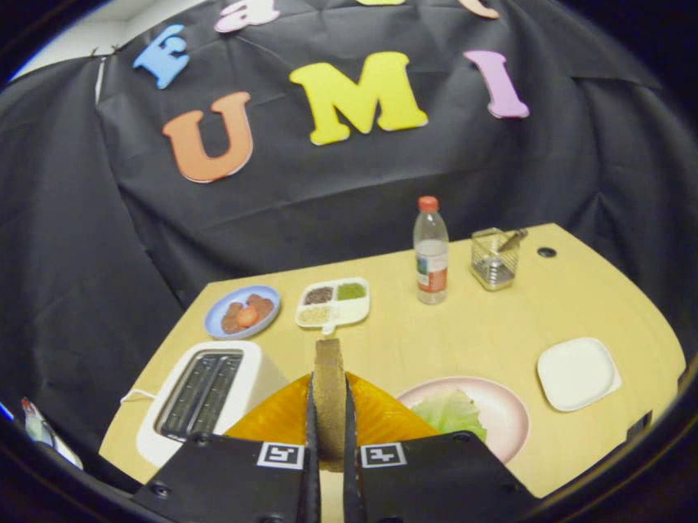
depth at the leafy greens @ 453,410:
25.7 centimeters
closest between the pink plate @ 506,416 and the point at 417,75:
the pink plate @ 506,416
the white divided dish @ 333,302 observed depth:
56.1 centimeters
